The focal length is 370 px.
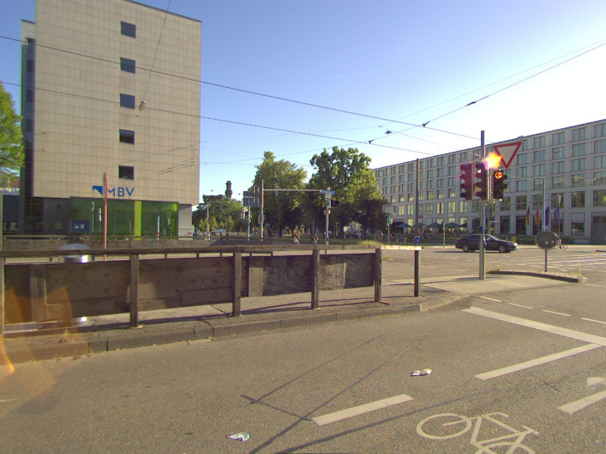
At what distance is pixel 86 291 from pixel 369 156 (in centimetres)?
6549

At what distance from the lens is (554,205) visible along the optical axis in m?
71.0

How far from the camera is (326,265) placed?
21.8 ft

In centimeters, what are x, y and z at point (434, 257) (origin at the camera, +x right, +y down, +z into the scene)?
(729, 160, 2047)

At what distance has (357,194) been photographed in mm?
58422

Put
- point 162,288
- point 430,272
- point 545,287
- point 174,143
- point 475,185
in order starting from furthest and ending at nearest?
point 174,143 > point 430,272 > point 475,185 > point 545,287 > point 162,288

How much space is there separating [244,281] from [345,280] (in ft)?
6.48

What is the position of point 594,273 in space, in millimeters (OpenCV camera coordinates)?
(10195, 1573, 12756)

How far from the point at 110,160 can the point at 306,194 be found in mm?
40014

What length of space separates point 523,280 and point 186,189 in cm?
3422

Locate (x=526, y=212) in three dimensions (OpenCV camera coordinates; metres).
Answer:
(46.24, -2.94, 75.95)

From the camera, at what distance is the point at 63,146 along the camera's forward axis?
1333 inches

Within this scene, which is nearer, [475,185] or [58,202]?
[475,185]

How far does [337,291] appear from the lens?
26.9 feet

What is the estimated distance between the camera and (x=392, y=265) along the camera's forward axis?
15.6 metres

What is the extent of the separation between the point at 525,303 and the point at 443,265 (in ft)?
26.3

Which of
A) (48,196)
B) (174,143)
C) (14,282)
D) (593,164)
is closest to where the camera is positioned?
(14,282)

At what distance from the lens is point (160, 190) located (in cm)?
3774

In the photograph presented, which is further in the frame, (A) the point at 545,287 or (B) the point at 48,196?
(B) the point at 48,196

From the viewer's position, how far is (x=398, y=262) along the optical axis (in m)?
17.0

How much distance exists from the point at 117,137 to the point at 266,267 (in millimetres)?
35520

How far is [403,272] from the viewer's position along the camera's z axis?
42.1 ft

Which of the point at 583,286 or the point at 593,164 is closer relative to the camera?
the point at 583,286
